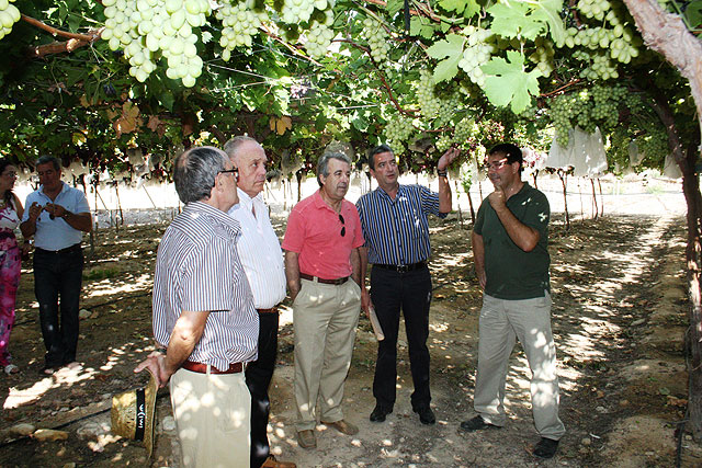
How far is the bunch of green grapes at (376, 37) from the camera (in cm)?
304.1
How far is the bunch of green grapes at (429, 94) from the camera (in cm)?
374.0
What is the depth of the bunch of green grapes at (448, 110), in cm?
396.1
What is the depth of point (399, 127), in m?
4.613
